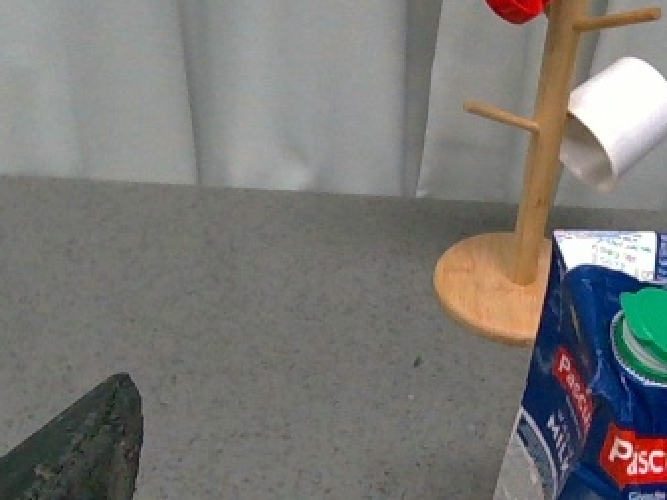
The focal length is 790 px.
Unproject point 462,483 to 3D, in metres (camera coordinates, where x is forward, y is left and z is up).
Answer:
(0.435, -0.072, -0.130)

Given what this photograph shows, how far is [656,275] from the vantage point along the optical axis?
0.268m

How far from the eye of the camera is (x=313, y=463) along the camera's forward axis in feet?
1.467

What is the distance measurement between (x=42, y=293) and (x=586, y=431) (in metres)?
0.436

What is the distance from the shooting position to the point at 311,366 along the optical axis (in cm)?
51.7

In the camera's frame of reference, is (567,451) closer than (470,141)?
Yes

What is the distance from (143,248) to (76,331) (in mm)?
105

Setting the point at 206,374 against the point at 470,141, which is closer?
the point at 206,374

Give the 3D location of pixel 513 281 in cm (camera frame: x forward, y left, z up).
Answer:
(57.9, -13.4, -2.4)

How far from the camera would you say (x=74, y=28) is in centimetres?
65.0

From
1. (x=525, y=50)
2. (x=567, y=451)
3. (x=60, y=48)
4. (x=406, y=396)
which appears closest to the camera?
(x=567, y=451)

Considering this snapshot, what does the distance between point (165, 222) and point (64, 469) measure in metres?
0.594

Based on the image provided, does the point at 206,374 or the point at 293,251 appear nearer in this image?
the point at 206,374

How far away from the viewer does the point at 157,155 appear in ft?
2.314

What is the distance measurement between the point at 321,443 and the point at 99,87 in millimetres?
378

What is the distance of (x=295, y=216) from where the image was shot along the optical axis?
0.673m

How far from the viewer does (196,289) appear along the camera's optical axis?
1.917 ft

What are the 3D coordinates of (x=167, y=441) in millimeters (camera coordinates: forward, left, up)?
(460, 95, -110)

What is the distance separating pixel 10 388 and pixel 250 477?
0.551ft

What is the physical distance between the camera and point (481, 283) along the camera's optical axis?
1.894 ft

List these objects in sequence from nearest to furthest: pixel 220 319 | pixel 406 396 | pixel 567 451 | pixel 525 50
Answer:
pixel 567 451 < pixel 406 396 < pixel 220 319 < pixel 525 50

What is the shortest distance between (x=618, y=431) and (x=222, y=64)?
0.507m

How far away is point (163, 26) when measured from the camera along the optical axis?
64.2 centimetres
